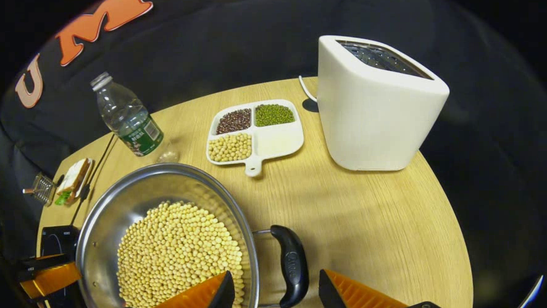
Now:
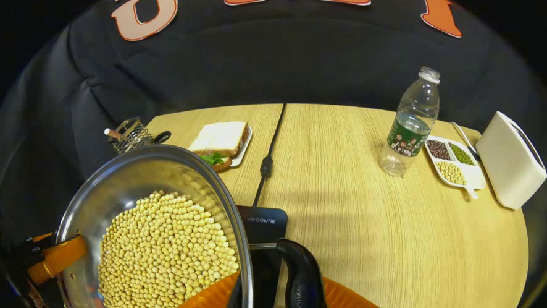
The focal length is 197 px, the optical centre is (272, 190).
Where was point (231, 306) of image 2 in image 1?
on the gripper
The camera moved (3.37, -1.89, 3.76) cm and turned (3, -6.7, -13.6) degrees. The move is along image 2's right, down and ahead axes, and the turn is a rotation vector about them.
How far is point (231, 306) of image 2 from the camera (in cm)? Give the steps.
In image 1: it moves with the camera, so can't triangulate
Depth by eye ≈ 8.8 cm
